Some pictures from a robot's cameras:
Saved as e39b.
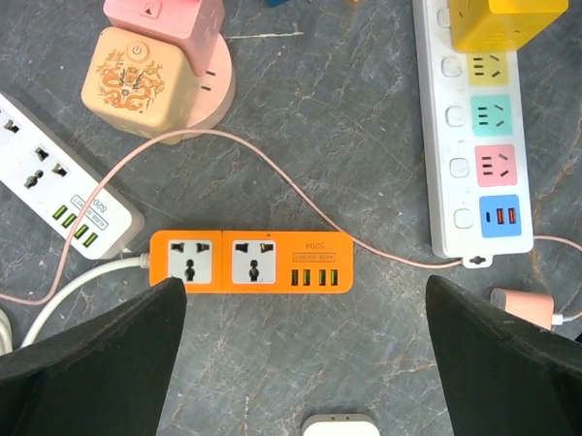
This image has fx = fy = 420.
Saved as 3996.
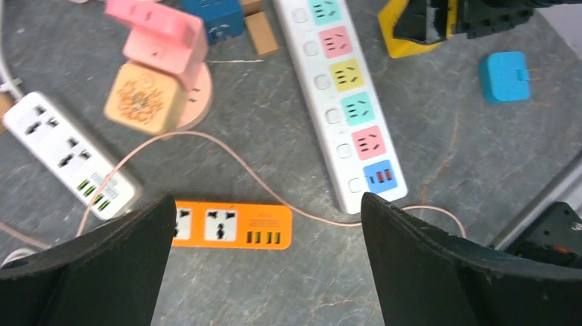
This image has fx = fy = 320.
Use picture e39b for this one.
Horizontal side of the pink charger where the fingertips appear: left
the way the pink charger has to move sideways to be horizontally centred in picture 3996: right.
